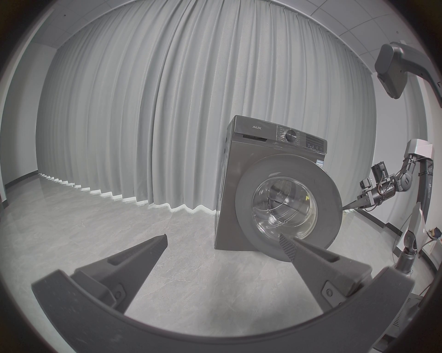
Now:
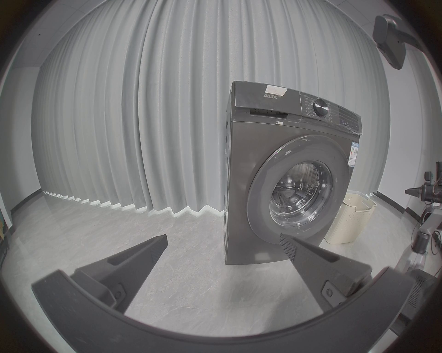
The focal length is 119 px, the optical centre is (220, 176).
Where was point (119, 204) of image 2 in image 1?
[121, 195]
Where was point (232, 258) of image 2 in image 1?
[220, 243]
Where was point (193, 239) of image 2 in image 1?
[188, 229]
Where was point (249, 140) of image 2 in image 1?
[240, 153]
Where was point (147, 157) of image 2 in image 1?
[156, 157]
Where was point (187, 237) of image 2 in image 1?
[183, 227]
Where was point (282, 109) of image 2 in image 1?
[263, 136]
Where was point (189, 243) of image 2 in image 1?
[185, 232]
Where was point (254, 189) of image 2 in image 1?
[241, 185]
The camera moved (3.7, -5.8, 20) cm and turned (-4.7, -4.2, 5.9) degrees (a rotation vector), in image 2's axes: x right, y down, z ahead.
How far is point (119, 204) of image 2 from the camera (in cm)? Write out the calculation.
Same point in image 1: (121, 195)
Lens distortion: too large to triangulate
Estimated depth ≈ 102.1 cm
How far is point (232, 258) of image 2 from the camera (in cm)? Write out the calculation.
Same point in image 1: (220, 243)
Lens distortion: too large to triangulate
Estimated depth ≈ 54.6 cm
